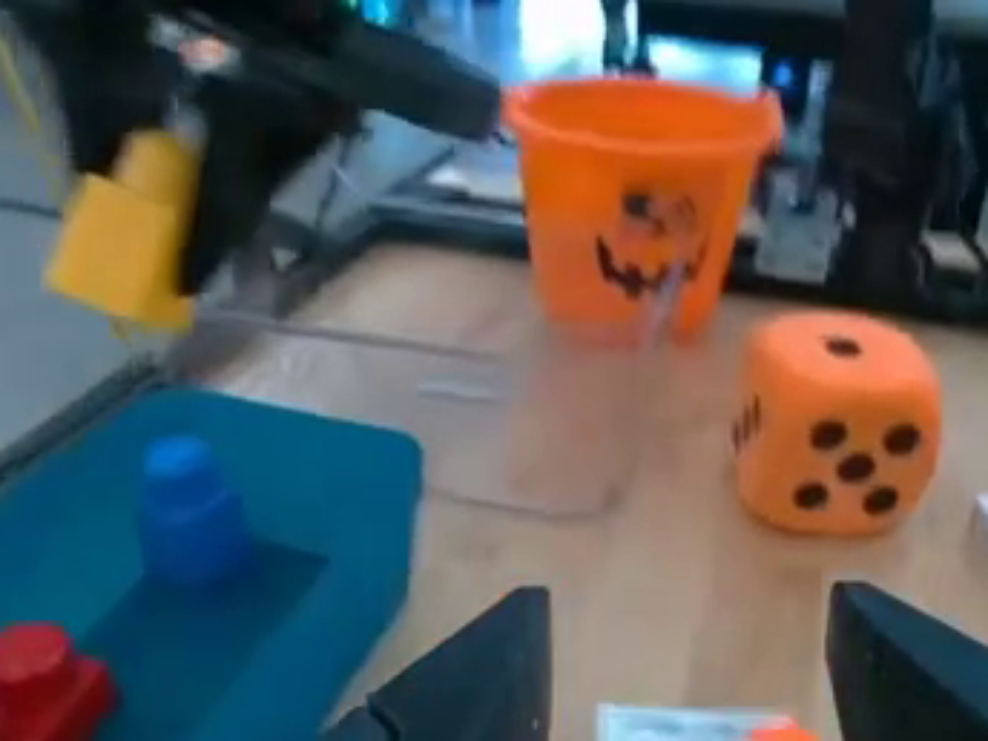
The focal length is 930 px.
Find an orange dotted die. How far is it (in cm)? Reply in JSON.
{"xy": [837, 429], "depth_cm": 39.8}
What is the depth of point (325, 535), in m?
0.397
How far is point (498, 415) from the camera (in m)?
0.507
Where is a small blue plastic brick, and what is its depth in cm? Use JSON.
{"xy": [193, 515], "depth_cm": 36.2}
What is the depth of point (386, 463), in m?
0.370
